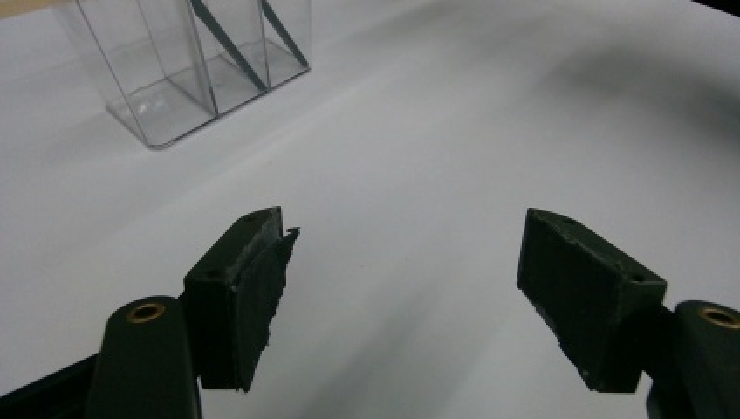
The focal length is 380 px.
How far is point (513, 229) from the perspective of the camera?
21.1 cm

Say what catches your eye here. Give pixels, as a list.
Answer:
- clear holder (187, 67)

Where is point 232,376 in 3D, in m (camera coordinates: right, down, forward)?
(-0.026, 0.031, 0.071)

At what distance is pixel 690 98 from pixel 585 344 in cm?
34.7

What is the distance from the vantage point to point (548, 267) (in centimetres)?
8.9

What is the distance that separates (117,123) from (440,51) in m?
0.24

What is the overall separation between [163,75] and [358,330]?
160 millimetres

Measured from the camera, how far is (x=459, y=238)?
20.4 cm

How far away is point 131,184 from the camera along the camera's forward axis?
0.20m

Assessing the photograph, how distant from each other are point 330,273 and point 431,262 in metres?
0.05

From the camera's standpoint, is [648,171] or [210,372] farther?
[648,171]

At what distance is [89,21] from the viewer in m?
0.16

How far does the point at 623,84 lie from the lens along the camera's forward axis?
0.32m

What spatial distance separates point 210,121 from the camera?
0.769 feet

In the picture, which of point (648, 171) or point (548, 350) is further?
point (648, 171)

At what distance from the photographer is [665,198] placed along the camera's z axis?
0.788ft

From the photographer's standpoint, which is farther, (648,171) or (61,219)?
(648,171)

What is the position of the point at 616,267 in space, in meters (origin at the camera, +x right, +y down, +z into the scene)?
(0.046, 0.011, 0.070)
